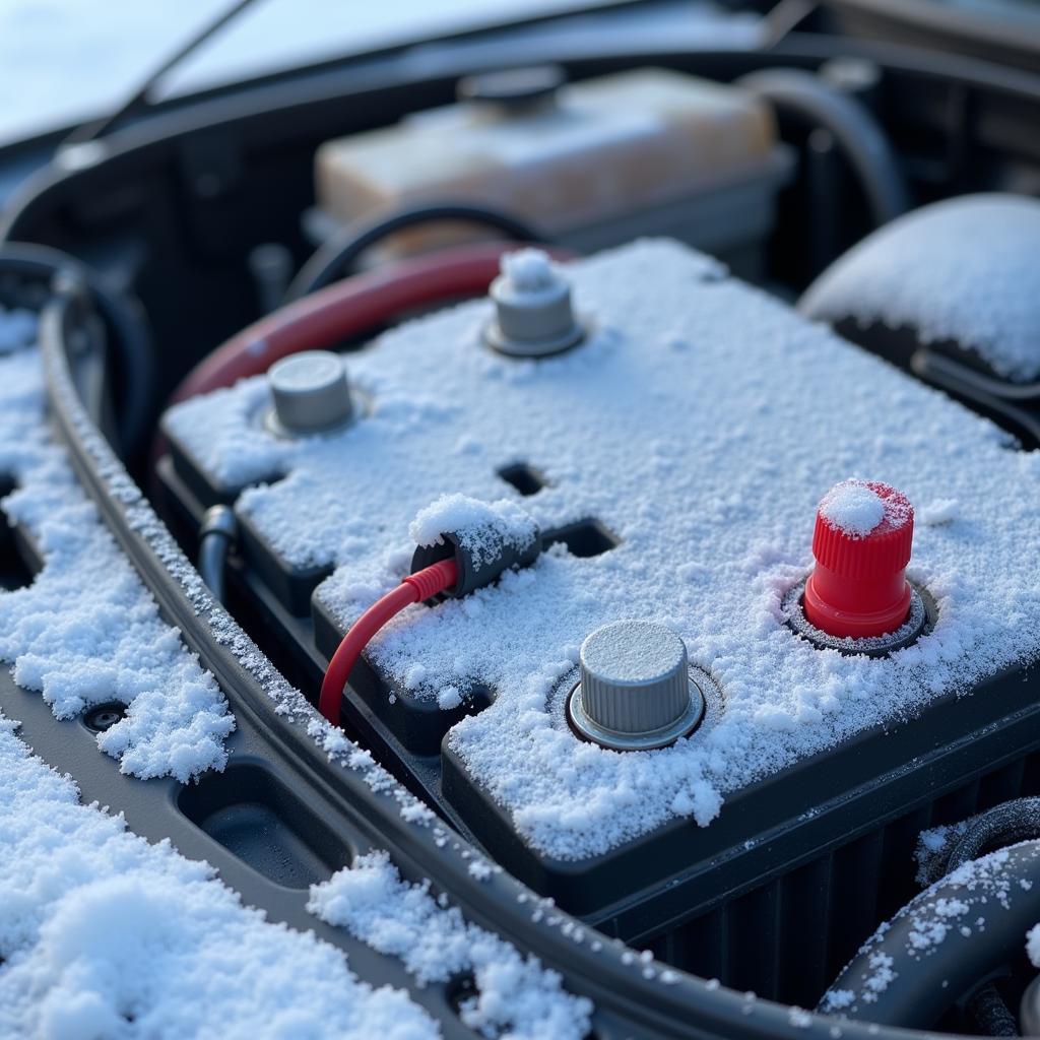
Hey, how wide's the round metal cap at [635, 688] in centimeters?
3.6
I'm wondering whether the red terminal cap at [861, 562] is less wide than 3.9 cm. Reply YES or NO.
YES
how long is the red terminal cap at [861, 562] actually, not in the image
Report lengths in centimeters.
4.5
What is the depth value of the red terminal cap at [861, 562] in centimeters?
52.8
